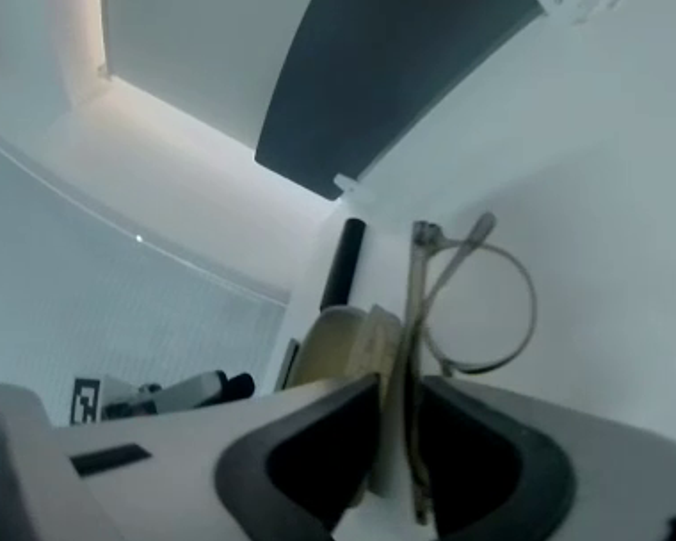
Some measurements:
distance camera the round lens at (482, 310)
17.1 centimeters
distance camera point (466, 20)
23.4 centimeters
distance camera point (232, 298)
84.9 centimeters
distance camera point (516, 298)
14.7 centimeters
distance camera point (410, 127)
43.4 centimeters
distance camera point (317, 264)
67.7 centimeters
